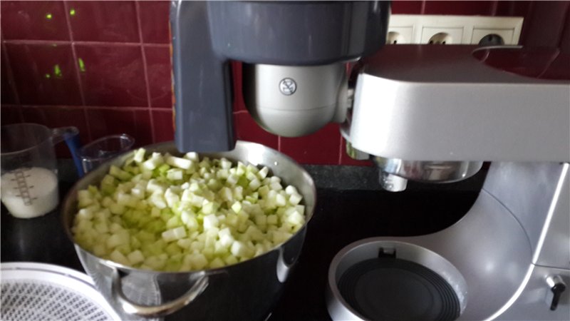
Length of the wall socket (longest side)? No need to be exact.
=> about 7 inches
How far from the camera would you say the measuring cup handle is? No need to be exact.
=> about 43 inches
